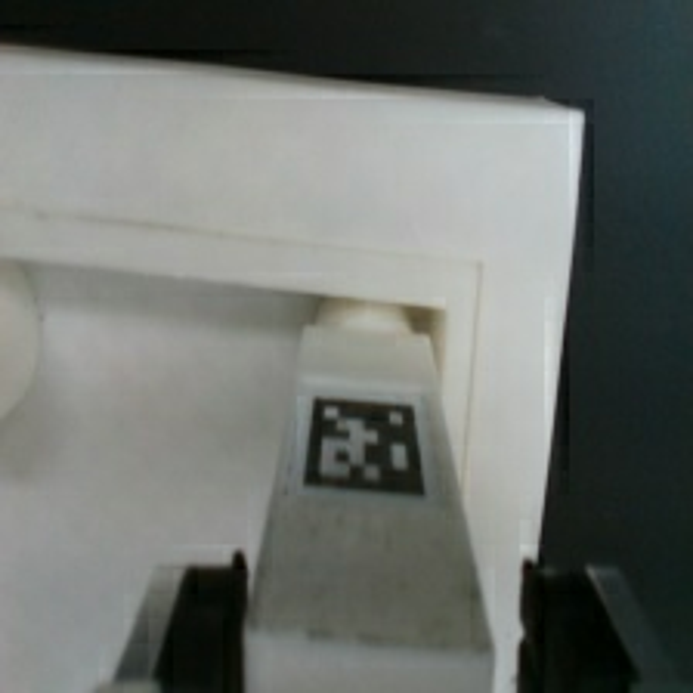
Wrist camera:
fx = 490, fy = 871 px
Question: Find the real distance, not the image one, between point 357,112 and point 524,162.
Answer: I'd say 38 millimeters.

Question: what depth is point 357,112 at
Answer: About 108 millimeters.

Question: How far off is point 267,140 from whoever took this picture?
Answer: I'd estimate 110 millimeters.

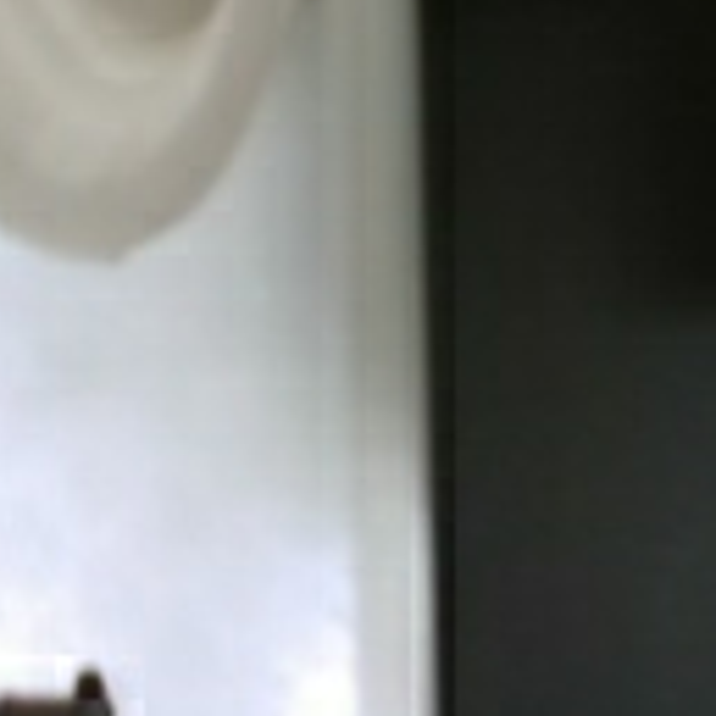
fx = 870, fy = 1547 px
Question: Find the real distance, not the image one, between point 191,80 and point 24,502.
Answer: I'd say 41 millimeters.

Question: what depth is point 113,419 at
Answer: About 114 millimeters.

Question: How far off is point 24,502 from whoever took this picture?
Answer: I'd estimate 118 millimeters.

